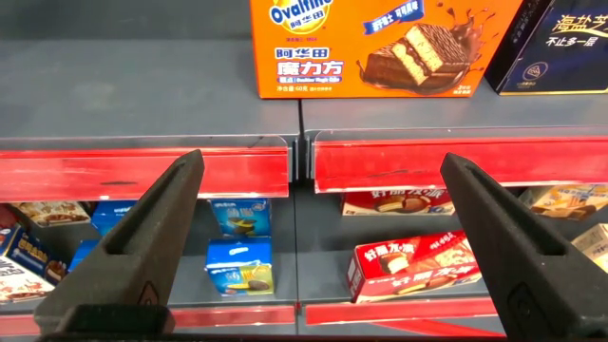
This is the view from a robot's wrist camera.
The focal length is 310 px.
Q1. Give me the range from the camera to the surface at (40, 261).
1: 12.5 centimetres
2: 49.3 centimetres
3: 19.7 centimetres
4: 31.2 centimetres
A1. 2

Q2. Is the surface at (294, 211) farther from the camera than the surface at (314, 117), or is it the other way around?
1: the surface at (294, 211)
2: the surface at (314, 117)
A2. 1

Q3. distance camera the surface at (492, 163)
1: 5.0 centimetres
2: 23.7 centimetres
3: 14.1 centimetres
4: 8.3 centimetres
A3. 2

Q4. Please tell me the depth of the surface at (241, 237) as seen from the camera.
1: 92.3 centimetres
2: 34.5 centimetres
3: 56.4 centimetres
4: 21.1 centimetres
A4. 3

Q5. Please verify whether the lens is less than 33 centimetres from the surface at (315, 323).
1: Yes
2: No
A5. 2

